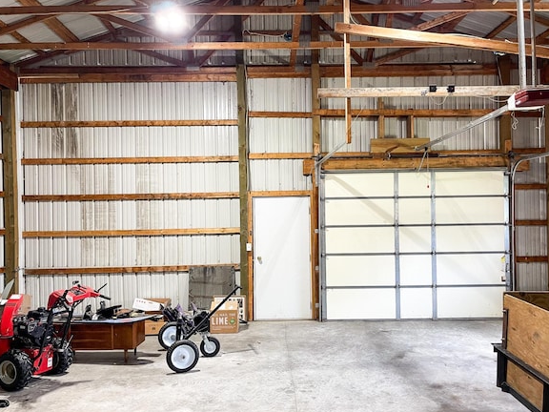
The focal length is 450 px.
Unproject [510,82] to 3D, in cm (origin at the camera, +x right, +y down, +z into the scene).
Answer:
(482, -252, 917)

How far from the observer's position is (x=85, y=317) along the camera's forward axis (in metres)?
6.40

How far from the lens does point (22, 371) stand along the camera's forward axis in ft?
17.2

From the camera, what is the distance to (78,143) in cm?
909

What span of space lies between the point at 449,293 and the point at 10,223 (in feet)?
28.2

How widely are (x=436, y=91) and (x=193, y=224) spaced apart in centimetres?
539

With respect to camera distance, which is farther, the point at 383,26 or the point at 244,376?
the point at 383,26

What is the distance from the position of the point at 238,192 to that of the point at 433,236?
3970mm

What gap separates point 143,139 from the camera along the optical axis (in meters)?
9.11

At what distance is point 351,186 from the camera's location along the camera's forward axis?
8967 mm

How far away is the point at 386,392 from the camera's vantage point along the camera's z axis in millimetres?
5103

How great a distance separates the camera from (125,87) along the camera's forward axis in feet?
30.0

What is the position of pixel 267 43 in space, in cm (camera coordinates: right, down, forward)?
(-12, -269, 752)

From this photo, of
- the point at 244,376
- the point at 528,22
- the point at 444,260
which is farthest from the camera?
the point at 444,260

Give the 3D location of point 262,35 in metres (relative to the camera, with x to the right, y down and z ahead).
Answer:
(-0.24, -3.46, 9.23)

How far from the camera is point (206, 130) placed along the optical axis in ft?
30.0

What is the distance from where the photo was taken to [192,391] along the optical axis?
5.26 m

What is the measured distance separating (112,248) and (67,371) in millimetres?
3334

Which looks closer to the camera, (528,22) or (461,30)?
(528,22)

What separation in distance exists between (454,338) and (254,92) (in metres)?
5.91

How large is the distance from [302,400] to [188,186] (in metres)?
5.31

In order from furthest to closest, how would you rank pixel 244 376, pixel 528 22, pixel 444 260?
pixel 444 260, pixel 528 22, pixel 244 376

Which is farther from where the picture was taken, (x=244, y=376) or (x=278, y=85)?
(x=278, y=85)
